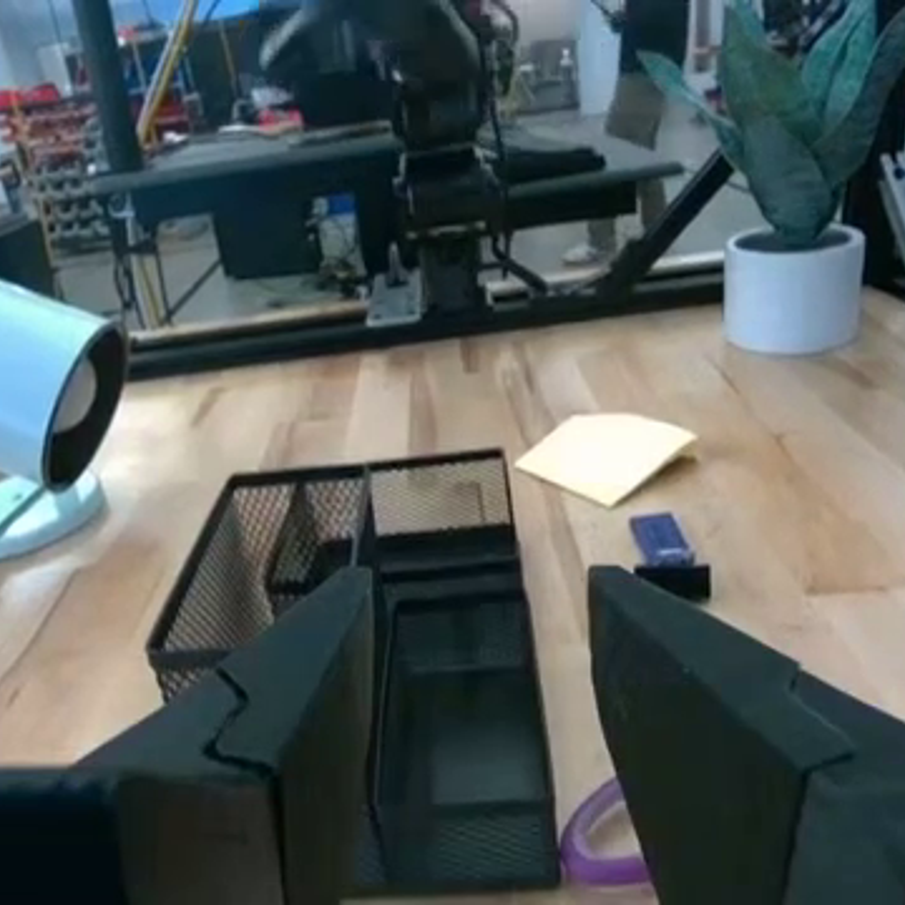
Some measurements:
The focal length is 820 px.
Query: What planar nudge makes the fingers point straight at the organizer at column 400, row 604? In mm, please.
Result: Left 14 mm, down 126 mm.
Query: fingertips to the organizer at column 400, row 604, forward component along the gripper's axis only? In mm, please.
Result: Around 217 mm.
